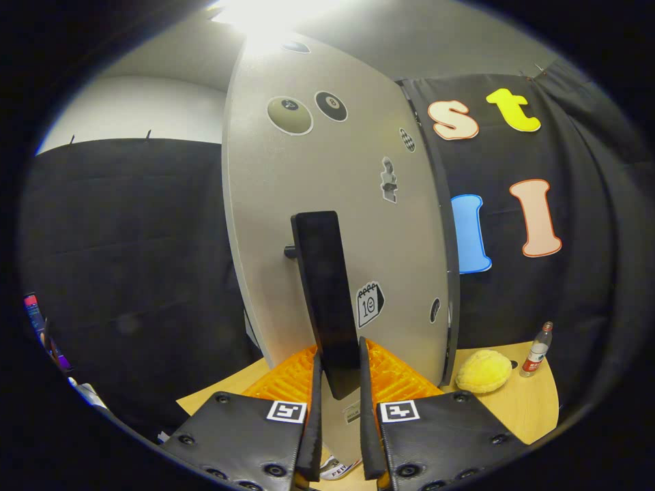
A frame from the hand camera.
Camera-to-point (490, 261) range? Point (490, 261) sits about 65.8 cm away.
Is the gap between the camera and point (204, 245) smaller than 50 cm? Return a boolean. false
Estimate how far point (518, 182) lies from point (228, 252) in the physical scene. Roughly 140.5 cm.
